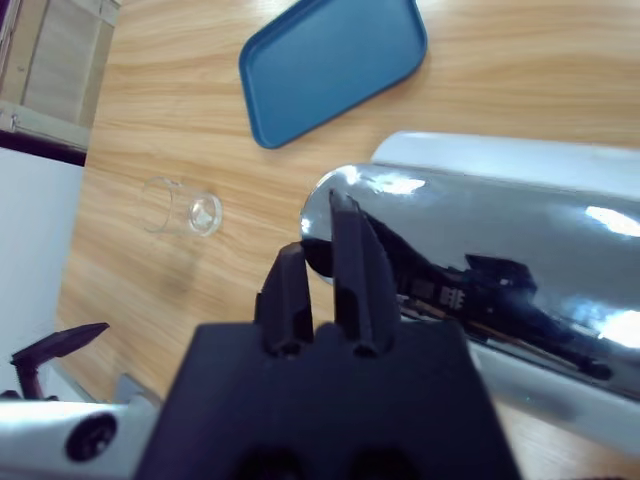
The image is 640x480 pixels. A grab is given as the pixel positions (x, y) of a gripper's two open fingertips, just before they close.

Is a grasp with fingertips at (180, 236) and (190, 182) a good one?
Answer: Yes

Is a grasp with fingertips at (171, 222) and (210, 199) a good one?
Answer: No

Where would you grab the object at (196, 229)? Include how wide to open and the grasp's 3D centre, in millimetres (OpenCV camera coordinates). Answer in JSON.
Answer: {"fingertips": [[182, 237], [188, 179]], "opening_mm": 90, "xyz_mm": [-221, -70, 459]}

